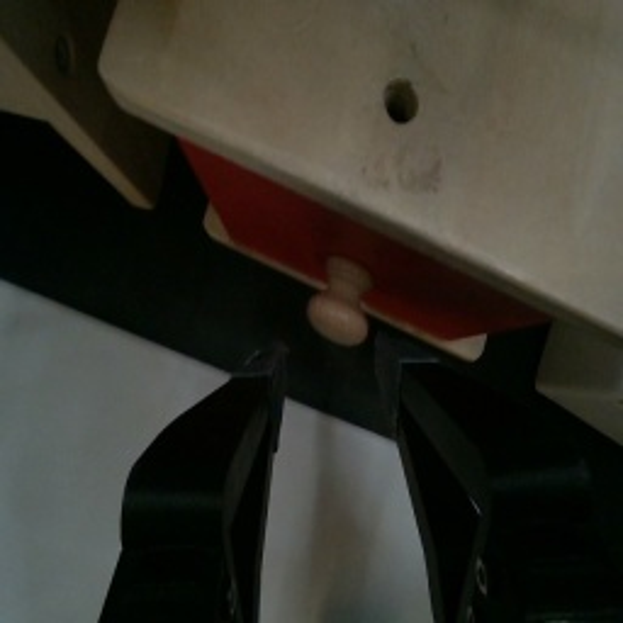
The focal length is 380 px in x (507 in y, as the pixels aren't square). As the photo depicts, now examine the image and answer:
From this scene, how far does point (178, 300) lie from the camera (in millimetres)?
199

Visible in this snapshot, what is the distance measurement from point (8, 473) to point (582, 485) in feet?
0.768

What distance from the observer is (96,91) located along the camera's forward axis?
0.129 meters

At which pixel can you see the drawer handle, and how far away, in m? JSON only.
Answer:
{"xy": [339, 300], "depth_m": 0.144}

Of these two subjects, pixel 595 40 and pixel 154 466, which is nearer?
pixel 154 466

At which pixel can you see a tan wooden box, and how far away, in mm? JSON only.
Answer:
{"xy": [366, 110], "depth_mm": 99}

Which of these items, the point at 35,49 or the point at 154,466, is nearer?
the point at 154,466

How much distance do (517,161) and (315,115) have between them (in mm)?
53

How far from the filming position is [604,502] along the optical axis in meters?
0.193

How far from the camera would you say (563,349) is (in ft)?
0.608

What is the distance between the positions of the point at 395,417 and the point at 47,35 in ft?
0.438

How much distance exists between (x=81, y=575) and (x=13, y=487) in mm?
47

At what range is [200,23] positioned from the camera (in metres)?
0.099

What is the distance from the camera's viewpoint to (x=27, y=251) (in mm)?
199

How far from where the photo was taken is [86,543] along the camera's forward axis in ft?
0.603

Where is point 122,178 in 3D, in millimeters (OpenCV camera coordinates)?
(-84, -43, 166)

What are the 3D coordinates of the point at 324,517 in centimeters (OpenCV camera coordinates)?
(0.5, 7.7, 18.9)

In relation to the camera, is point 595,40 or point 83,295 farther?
point 83,295

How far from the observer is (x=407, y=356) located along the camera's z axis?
0.120m
